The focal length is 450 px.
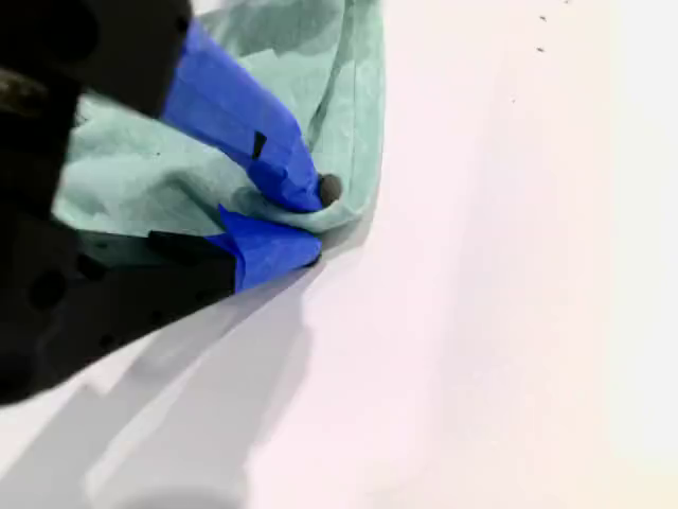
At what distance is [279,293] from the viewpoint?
0.150m

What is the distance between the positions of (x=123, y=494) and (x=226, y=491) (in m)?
0.032

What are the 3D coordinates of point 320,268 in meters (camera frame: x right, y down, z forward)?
(-0.014, 0.009, 0.150)

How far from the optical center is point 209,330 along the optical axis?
15.0 cm

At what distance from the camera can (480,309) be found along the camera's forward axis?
0.420ft

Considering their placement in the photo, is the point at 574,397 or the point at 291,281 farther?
the point at 291,281

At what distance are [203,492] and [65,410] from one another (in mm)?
62

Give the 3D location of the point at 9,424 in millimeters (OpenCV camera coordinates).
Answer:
(-116, 65, 155)

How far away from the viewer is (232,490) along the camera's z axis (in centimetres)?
12.2

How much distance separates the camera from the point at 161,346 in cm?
15.2

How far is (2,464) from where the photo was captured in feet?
0.482

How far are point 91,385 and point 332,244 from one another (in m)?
0.094

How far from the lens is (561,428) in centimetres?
10.7

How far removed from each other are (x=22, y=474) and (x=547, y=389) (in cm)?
15.6

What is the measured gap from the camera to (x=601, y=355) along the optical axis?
0.113 metres

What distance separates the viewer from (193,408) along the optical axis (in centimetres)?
13.8

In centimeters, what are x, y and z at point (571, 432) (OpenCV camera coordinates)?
(4.8, 4.7, 10.7)

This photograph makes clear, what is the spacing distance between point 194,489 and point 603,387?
0.108 meters
